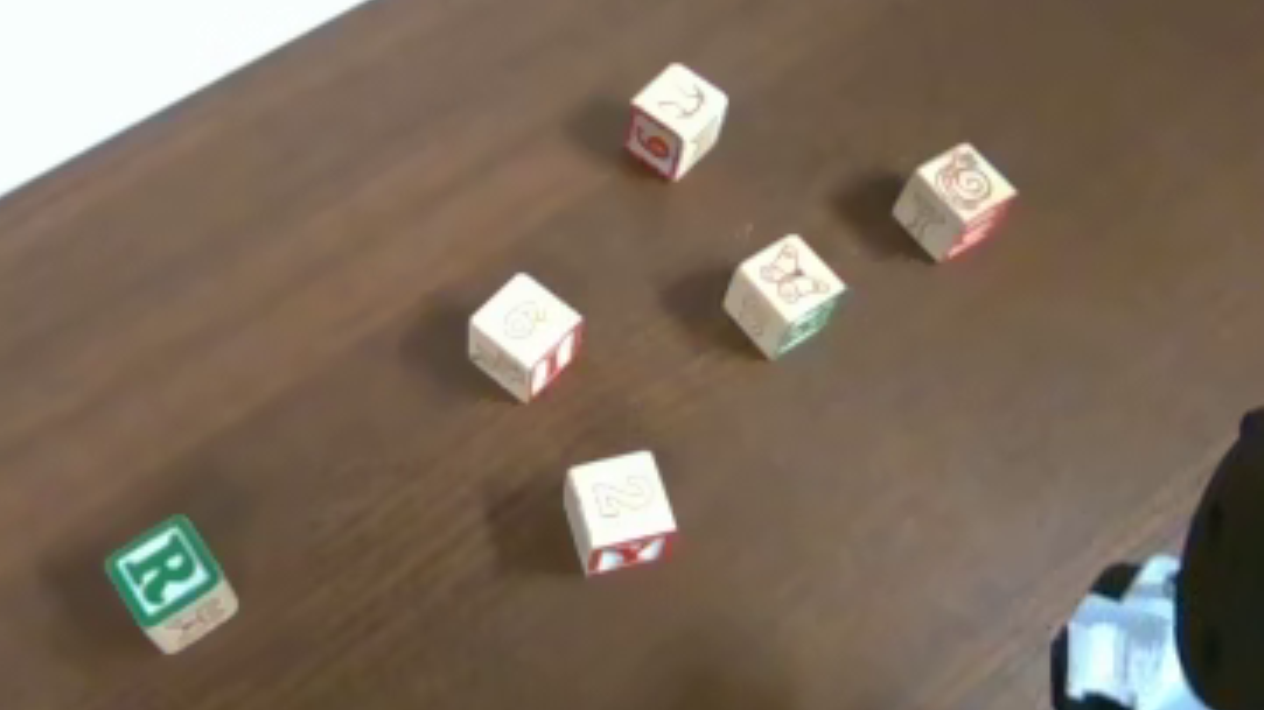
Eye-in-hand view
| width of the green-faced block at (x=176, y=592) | 3.1 cm |
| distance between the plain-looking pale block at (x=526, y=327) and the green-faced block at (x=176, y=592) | 15.3 cm |
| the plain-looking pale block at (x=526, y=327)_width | 3.8 cm |
